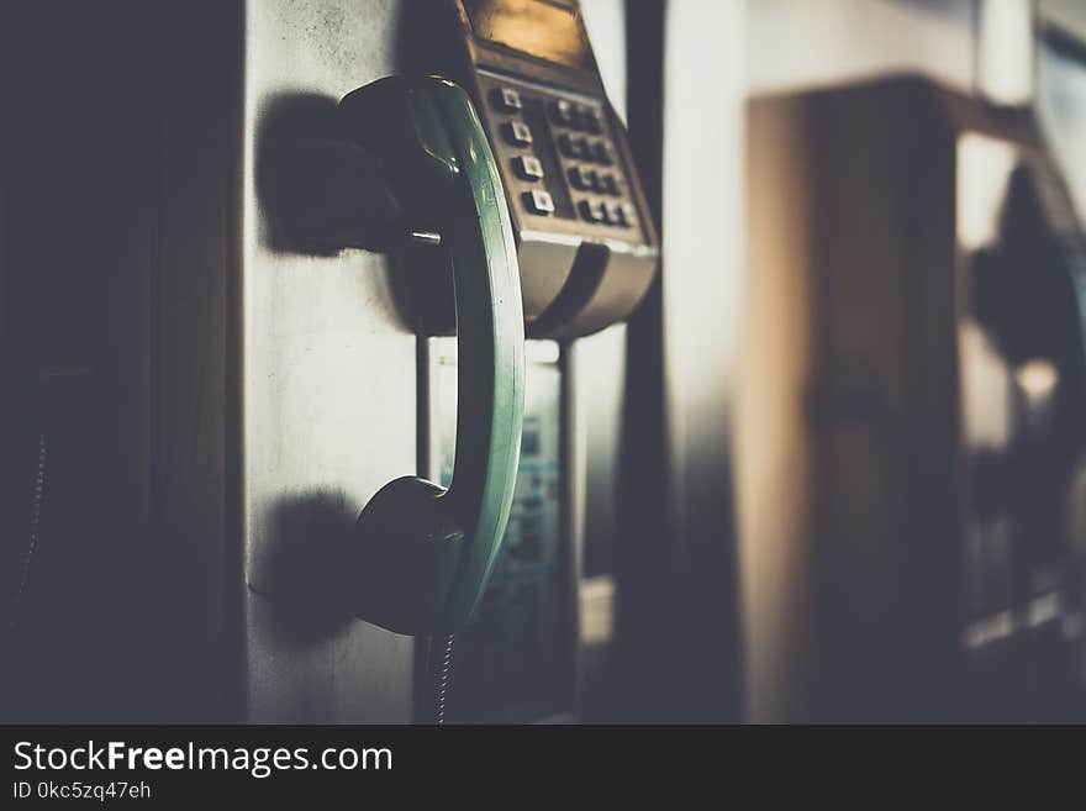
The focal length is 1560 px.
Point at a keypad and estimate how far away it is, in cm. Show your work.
Pixel: (564, 166)
Endpoints: (495, 83), (623, 227)
Apparent size = √((623 - 495)² + (227 - 83)²) = 193 px
Real size ≈ 7.9 cm
Distance from the camera = focal length × real size / apparent size = 1560 × 7.9 / 193 = 63.9 cm
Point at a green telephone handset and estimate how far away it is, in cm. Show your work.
Pixel: (473, 220)
Endpoints: (443, 630), (448, 82)
Apparent size = √((448 - 443)² + (630 - 82)²) = 548 px
Real size ≈ 20.6 cm
Distance from the camera = focal length × real size / apparent size = 1560 × 20.6 / 548 = 58.6 cm
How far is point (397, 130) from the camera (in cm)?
58.2
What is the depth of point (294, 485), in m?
0.586
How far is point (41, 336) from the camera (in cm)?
66.2
